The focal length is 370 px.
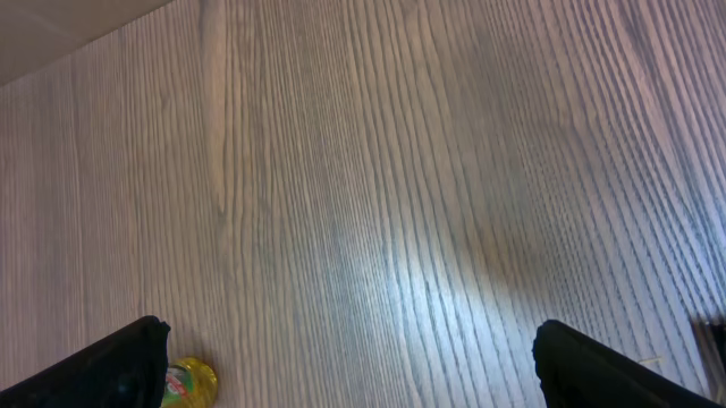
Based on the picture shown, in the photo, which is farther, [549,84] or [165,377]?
[549,84]

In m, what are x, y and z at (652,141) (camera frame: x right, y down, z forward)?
(0.201, -0.042, 0.250)

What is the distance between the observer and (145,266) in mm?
392

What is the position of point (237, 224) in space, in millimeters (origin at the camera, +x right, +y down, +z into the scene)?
(-119, 22, 358)

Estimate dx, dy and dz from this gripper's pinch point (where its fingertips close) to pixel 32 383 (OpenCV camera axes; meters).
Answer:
(-0.053, -0.006, -0.036)

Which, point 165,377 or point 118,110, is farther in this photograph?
point 118,110

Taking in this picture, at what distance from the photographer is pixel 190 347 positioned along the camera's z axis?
362mm

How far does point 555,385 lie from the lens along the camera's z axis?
0.09 metres

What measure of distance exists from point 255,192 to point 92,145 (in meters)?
0.25

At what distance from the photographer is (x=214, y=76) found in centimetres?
38.8

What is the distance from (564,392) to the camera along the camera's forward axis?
84 millimetres

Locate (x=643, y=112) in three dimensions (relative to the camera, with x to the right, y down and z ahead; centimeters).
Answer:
(19.8, -6.2, 25.4)

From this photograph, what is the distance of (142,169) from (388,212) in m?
0.29

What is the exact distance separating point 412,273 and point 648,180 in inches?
6.99

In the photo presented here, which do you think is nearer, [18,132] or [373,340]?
[373,340]

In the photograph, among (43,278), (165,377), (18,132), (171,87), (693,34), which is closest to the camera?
(165,377)

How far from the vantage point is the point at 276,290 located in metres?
0.34

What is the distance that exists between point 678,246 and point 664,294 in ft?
0.11

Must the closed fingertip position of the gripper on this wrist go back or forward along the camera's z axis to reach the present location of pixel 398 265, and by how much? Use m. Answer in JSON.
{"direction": "forward", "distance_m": 0.206}

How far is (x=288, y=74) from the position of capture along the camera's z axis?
35.6 centimetres

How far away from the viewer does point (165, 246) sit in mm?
386

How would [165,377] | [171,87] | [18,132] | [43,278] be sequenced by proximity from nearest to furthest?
[165,377], [171,87], [43,278], [18,132]

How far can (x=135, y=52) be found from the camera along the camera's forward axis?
433mm

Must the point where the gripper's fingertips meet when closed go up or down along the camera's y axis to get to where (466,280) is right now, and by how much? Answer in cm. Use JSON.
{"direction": "down", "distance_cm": 2.5}

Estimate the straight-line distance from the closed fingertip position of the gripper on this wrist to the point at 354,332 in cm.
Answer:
22.6

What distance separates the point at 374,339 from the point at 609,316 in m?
0.17

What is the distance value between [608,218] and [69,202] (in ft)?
1.84
